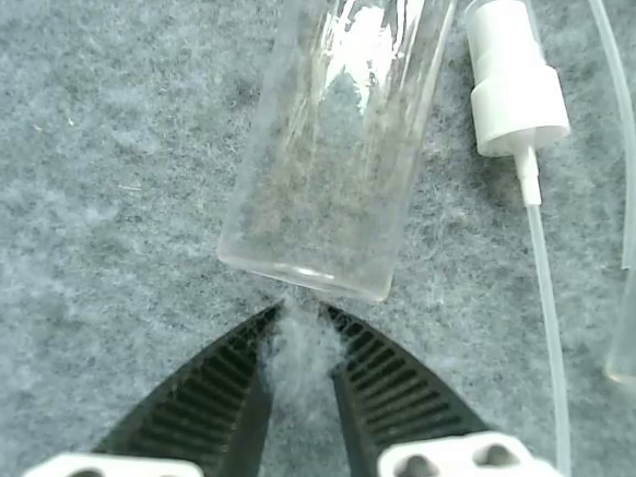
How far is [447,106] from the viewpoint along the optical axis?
0.142 m

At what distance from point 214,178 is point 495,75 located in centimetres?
8.1

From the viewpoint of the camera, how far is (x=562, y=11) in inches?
5.70

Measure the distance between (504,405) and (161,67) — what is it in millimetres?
135

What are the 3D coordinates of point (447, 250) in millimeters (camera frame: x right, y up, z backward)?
(36, -3, -138)

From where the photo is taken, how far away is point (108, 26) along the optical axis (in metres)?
0.145

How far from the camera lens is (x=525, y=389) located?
0.134 metres

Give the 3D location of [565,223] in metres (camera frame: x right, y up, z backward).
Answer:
(0.069, 0.004, -0.139)

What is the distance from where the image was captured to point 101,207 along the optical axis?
0.140 metres

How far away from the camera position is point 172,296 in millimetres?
137

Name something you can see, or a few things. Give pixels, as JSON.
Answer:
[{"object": "clear bottle", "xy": [333, 145]}]

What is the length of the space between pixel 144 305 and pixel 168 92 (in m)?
0.061

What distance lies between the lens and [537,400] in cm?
13.4

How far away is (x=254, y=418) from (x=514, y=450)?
5.0cm

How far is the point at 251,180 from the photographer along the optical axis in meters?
0.140
